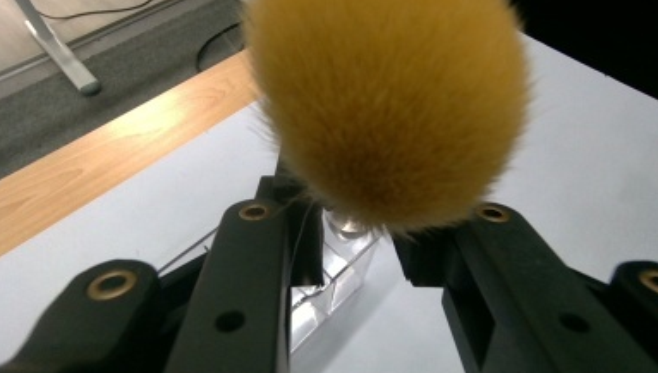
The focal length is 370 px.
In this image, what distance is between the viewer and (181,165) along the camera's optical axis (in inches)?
13.60

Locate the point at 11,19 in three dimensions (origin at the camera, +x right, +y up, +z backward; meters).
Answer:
(-1.151, 0.604, -1.349)

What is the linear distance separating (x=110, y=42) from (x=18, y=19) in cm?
29.6

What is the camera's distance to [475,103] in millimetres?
62

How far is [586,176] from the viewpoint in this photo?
0.36 meters

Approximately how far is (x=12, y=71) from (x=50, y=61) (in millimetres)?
124

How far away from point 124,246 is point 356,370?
204mm

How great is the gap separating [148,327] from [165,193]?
0.29 metres

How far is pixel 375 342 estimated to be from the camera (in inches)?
10.41

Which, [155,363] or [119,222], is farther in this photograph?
[119,222]

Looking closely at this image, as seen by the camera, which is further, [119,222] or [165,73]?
[165,73]

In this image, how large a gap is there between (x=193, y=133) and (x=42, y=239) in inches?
6.46

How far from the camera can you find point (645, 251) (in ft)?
1.03

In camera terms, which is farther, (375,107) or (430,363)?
(430,363)

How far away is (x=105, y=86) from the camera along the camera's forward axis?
1329mm

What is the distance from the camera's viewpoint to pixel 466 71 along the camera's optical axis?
0.200 feet

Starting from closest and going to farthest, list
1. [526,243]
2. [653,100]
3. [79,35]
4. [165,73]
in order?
1. [526,243]
2. [653,100]
3. [165,73]
4. [79,35]

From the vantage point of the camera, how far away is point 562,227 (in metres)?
0.32

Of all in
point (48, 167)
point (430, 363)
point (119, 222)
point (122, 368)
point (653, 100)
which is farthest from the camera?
point (653, 100)

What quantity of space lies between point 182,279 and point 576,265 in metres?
0.33

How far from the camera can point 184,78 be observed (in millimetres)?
1377

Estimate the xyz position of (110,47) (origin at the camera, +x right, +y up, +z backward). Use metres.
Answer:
(-0.858, 0.548, -1.461)

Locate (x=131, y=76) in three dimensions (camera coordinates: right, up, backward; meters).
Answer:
(-0.727, 0.405, -1.368)
